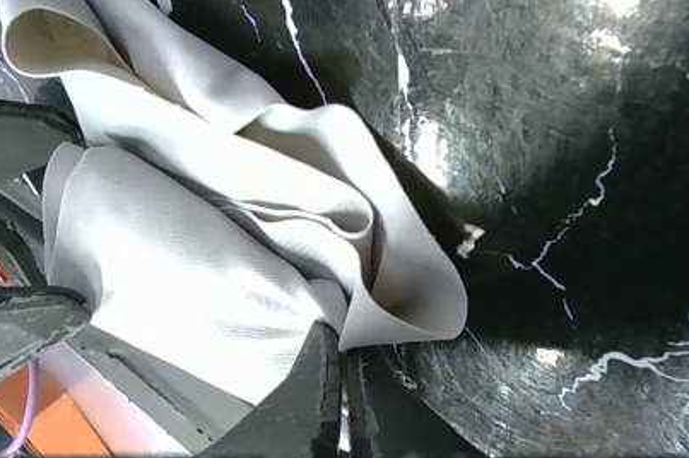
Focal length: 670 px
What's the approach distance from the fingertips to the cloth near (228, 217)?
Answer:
1.3 cm
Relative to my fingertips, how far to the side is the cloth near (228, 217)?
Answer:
left by 2.4 cm
